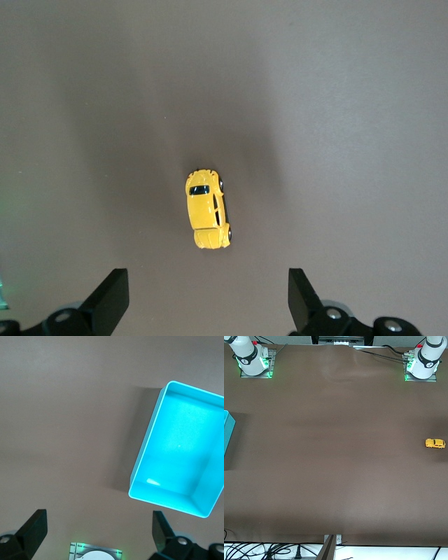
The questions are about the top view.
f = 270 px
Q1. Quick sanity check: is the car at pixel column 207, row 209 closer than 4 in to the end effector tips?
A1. no

